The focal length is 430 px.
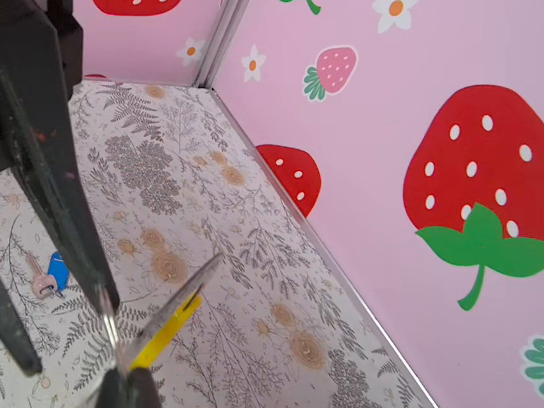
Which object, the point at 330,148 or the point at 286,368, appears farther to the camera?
the point at 330,148

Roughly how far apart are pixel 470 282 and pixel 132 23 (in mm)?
602

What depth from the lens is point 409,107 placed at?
0.610m

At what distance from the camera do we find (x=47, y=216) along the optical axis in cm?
12.6

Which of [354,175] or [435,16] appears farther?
[354,175]

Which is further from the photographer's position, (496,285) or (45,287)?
(496,285)

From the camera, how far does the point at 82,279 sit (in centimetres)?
10.9

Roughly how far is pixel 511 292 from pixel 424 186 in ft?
0.418

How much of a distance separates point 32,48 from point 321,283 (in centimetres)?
55.0

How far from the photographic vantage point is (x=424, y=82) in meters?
0.593

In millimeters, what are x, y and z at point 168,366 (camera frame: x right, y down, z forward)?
(-103, 149, 432)

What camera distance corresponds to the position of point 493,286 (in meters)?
0.559

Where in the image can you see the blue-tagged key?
(56, 271)

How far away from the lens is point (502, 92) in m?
0.538

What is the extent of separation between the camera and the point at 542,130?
518 millimetres

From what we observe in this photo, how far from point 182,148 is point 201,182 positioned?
7.4 centimetres

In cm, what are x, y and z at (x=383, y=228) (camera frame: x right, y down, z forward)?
(13.1, 2.6, 64.5)

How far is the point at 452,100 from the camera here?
0.574 metres
